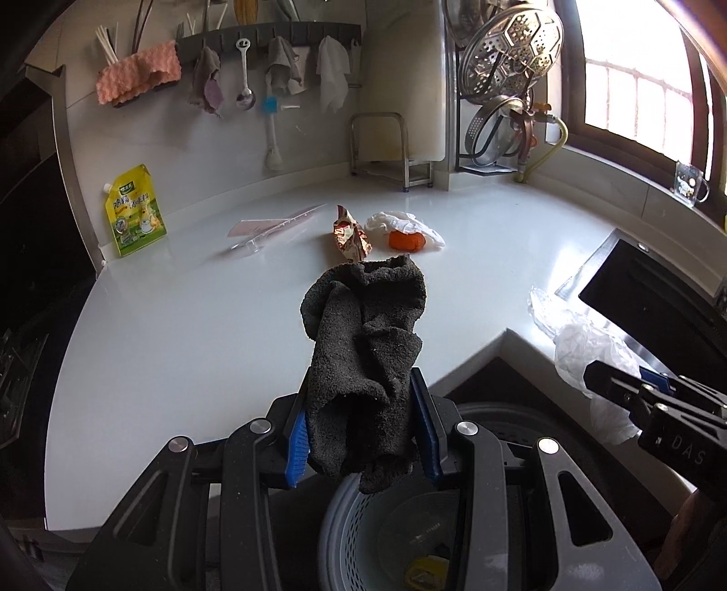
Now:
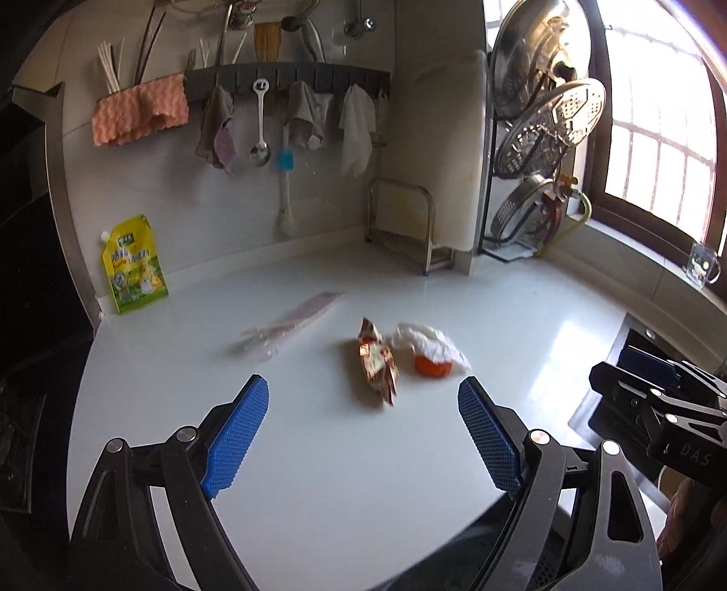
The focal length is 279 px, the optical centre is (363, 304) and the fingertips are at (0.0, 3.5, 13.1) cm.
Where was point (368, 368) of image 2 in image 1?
[340, 241]
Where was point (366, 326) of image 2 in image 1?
[342, 214]
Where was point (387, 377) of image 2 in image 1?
[357, 242]
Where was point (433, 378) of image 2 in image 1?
[406, 252]
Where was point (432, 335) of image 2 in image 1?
[403, 216]
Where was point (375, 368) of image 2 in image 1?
[346, 238]
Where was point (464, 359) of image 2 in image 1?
[437, 235]
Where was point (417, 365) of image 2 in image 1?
[391, 242]
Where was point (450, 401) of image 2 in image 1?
[423, 266]
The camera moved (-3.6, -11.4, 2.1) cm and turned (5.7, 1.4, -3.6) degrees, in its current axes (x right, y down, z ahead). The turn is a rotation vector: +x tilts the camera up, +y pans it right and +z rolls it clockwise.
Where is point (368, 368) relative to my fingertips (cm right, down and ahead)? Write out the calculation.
Match in image 1: (340, 241)
Lens distortion: small
Corrected for the turn = (340, 241) rotated by (-5.7, -1.4, 3.6) degrees = (337, 268)
Shift in y = 268 - 368 = -100 px
Pixels from centre = 268 - 304 = -36 px
Depth = (focal length * move down - pixels from centre * move ahead) / shift = (279 * (-11.4) - (-36) * 2.1) / (-100) = (-3180.6 - (-75.6)) / (-100) = -3105 / (-100) = 31.1 cm
Right of the camera ≈ 0.5 cm
Down from the camera ≈ 7.3 cm
From the fingertips = (right, down, depth) - fingertips = (0.5, 7.3, 31.1) - (0.0, 3.5, 13.1) = (0.5, 3.8, 18.0) cm
Is that point where the fingertips would close? no
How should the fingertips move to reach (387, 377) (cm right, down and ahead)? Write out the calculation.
Match in image 1: (357, 242)
Lens distortion: small
Corrected for the turn = (357, 242) rotated by (-5.7, -1.4, 3.6) degrees = (353, 270)
Shift in y = 270 - 377 = -107 px
Pixels from centre = 270 - 304 = -34 px
Depth = (focal length * move down - pixels from centre * move ahead) / shift = (279 * (-11.4) - (-34) * 2.1) / (-107) = (-3180.6 - (-71.4)) / (-107) = -3109.2 / (-107) = 29.1 cm
Right of the camera ≈ 2.6 cm
Down from the camera ≈ 7.8 cm
From the fingertips = (right, down, depth) - fingertips = (2.6, 7.8, 29.1) - (0.0, 3.5, 13.1) = (2.6, 4.3, 16.0) cm
Is that point where the fingertips would close? no
